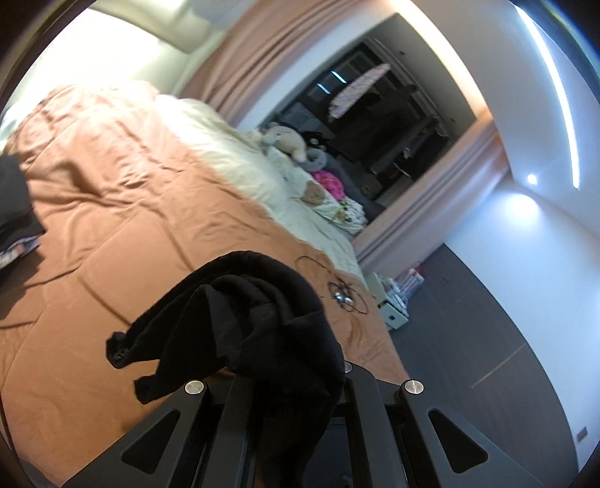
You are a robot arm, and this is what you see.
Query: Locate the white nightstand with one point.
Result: <390, 311>
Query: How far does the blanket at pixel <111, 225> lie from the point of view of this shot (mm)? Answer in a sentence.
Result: The blanket at pixel <111, 225> sits about 378 millimetres away.
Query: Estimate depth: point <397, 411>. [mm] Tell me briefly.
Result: 61 millimetres from the camera.
